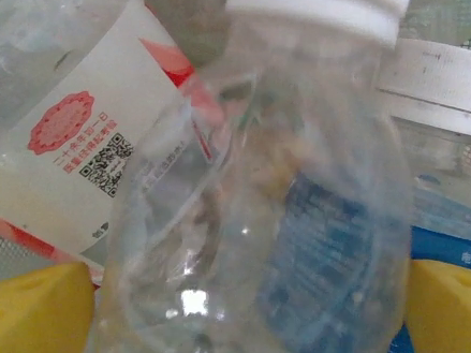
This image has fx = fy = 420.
Input: Would the gripper have to move left or right to meet the red-labelled bottle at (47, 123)?
Output: left
Input: Please tell me the depth of the red-labelled bottle as seen from the camera. Report lengths in centimetres. Just the number.
Output: 8
Input: up or down, gripper frame, gripper line to the red-labelled bottle, how far
Report lengths in centimetres. Just the number. Use signs: + is up.
Output: +4
